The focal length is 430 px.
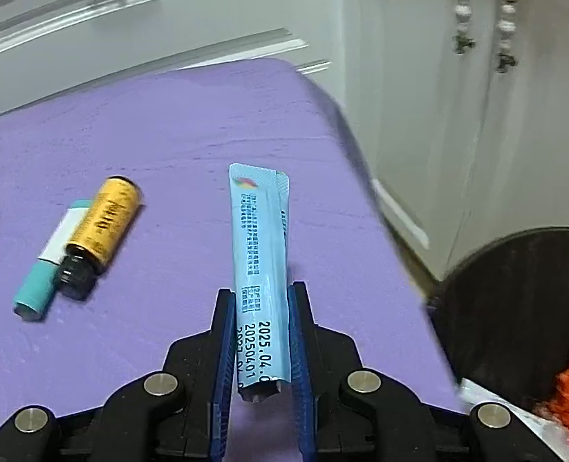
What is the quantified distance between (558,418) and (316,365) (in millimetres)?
365

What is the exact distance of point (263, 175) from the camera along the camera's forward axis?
15.2 centimetres

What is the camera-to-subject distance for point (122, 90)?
14.29 inches

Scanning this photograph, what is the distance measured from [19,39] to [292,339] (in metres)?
0.730

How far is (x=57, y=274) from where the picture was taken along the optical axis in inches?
7.38

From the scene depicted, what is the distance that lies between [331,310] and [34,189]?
22.6 centimetres

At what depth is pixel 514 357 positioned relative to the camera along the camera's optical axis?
1.065 ft

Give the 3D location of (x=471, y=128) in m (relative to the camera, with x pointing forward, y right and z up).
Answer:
(0.576, 0.279, 0.146)

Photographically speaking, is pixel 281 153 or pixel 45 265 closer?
pixel 45 265

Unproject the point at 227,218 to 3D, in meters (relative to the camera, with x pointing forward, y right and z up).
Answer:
(0.228, -0.031, 0.006)

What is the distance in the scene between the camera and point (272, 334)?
11.4cm

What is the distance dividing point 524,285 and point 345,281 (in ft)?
0.663

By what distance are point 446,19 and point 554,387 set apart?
1.601ft

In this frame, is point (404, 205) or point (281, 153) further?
point (404, 205)

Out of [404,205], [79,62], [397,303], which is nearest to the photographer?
[397,303]

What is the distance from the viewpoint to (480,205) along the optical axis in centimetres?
62.2

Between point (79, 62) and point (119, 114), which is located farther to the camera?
point (79, 62)

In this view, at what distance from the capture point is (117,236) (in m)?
0.210

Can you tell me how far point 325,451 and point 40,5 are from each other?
74.6 centimetres

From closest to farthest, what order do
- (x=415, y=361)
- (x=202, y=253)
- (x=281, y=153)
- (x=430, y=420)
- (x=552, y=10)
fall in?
(x=430, y=420)
(x=415, y=361)
(x=202, y=253)
(x=281, y=153)
(x=552, y=10)

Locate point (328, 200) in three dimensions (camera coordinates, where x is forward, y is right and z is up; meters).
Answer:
(0.235, 0.025, 0.017)

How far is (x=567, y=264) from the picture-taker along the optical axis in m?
0.295

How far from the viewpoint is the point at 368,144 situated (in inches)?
36.09
